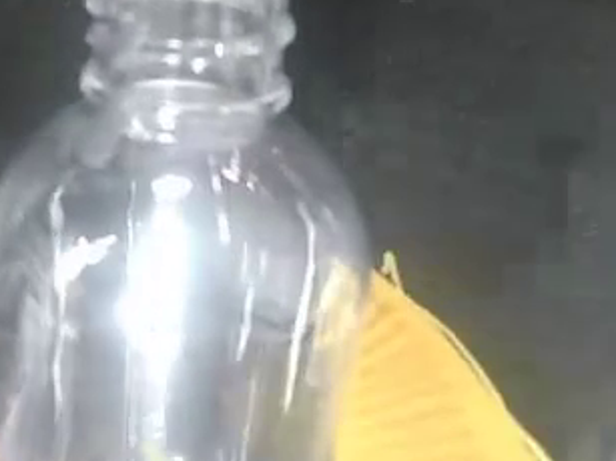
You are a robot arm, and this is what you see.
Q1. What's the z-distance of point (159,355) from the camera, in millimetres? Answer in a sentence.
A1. The z-distance from the camera to point (159,355) is 96 millimetres.

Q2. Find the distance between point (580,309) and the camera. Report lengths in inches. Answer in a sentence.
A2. Looking through the camera, point (580,309) is about 7.6 inches away.

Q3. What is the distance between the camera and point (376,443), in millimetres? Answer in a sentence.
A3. The z-distance from the camera to point (376,443) is 101 millimetres.

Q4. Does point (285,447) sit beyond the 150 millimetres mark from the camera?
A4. No

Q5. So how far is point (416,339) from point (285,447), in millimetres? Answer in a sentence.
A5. A string stretched from point (416,339) to point (285,447) would measure 25 millimetres.

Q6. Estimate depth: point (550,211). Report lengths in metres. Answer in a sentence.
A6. Seen from the camera, point (550,211) lies at a depth of 0.176 metres.

